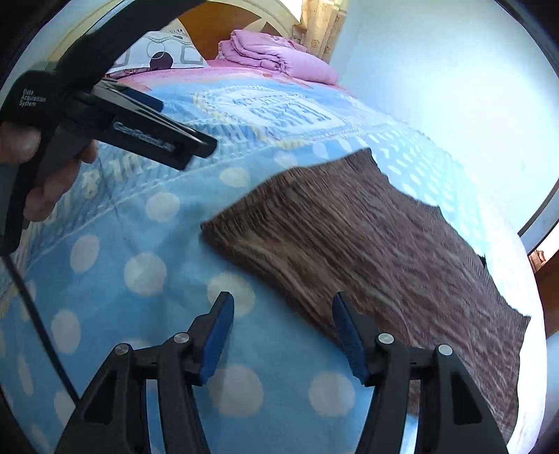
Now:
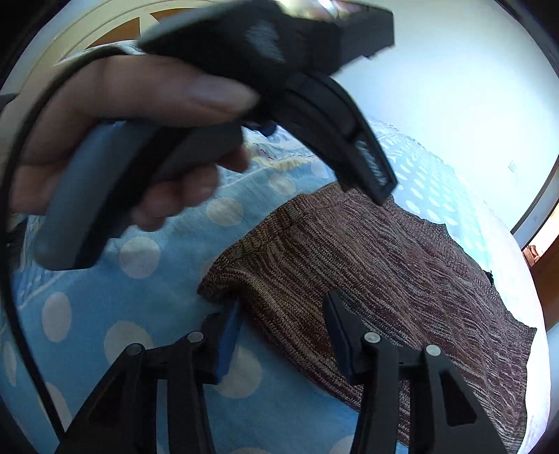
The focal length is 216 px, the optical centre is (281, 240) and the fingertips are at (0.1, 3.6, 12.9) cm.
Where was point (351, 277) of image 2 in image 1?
[336, 231]
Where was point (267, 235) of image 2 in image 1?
[265, 193]
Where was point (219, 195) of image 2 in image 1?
[231, 165]
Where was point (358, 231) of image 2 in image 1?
[348, 199]
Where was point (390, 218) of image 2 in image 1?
[381, 193]
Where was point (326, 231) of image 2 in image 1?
[317, 194]
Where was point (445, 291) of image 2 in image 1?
[430, 259]
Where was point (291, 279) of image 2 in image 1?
[284, 229]
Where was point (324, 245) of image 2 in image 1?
[314, 205]
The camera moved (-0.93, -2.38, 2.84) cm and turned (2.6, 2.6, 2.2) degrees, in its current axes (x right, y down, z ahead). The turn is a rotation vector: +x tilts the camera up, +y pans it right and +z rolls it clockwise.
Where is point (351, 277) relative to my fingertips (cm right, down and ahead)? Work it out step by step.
In image 1: (336, 231)
Lens distortion: small
With the camera's turn undone = (336, 231) rotated by (-2.6, -2.6, -2.2) degrees = (325, 239)
Parallax in y = 239 - 277 = -38 px
Pixels from centre = 239 - 240 = -1 px
Depth = (focal length * move down - pixels from centre * move ahead) / parallax = (216 * (-2.38) - (-1) * 2.84) / (-38) = (-514.08 - (-2.84)) / (-38) = -511.24 / (-38) = 13.5 cm
Right of the camera: about 4.5 cm
Down from the camera: about 2.4 cm
Offset = (right, down, depth) - fingertips = (4.5, 2.4, 13.5) - (0.1, 3.6, 12.9) = (4.4, -1.2, 0.6) cm
Between the fingers? maybe
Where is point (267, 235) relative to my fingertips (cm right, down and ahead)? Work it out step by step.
In image 1: (265, 193)
Lens distortion: small
With the camera's turn undone = (265, 193) rotated by (-2.6, -2.6, -2.2) degrees = (254, 204)
Parallax in y = 204 - 235 = -31 px
Pixels from centre = 204 - 240 = -36 px
Depth = (focal length * move down - pixels from centre * move ahead) / parallax = (216 * (-2.38) - (-36) * 2.84) / (-31) = (-514.08 - (-102.24)) / (-31) = -411.84 / (-31) = 13.3 cm
Right of the camera = (x - centre x) * depth / focal length = (267 - 281) * 13.3 / 216 = -0.9 cm
Down from the camera = (y - centre y) * depth / focal length = (235 - 240) * 13.3 / 216 = -0.3 cm
Offset = (right, down, depth) - fingertips = (-0.9, -0.3, 13.3) - (0.1, 3.6, 12.9) = (-1.0, -3.9, 0.4) cm
Between the fingers? no
